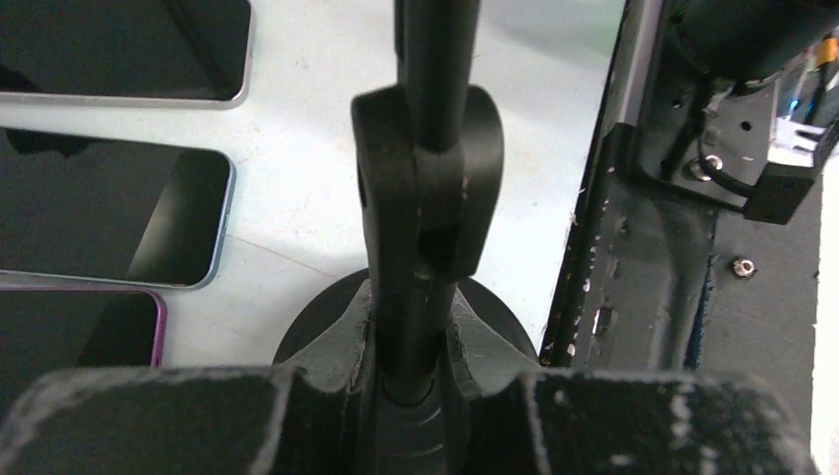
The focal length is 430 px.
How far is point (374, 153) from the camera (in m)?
0.057
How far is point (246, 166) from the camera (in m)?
0.220
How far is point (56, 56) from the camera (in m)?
0.221
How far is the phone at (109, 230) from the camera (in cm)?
21.5
